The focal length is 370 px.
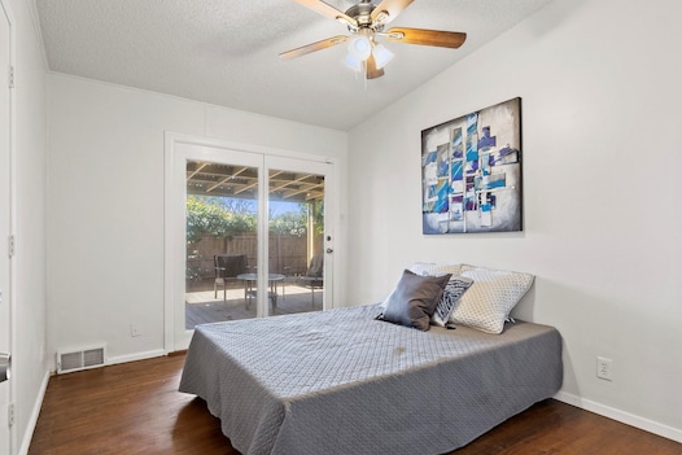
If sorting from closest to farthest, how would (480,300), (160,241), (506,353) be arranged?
(506,353), (480,300), (160,241)

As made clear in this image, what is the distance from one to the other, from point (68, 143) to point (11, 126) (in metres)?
1.67

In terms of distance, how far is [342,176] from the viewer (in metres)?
4.52

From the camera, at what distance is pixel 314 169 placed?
172 inches

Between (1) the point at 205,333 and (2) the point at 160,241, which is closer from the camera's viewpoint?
(1) the point at 205,333

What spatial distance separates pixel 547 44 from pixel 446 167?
1082mm

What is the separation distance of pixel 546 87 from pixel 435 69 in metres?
1.00

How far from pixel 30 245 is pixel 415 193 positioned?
2824 mm

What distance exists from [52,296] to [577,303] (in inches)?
151

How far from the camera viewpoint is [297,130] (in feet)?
14.0

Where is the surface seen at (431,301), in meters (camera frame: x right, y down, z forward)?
(0.62, 0.50, 2.45)

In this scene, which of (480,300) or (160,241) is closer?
(480,300)

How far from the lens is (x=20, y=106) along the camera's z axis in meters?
1.87

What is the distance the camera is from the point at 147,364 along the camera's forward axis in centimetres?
313

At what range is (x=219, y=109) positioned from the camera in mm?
3781

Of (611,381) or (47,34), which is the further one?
(47,34)

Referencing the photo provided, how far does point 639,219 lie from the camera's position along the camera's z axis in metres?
2.00

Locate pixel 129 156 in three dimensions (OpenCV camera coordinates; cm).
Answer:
(-184, -61, 335)

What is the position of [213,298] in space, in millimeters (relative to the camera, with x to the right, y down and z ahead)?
(-1280, 727, 3747)

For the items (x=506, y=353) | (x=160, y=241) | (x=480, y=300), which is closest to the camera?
(x=506, y=353)

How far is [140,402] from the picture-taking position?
2389 mm

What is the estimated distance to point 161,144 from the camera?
349 centimetres

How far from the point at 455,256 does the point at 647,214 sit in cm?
134
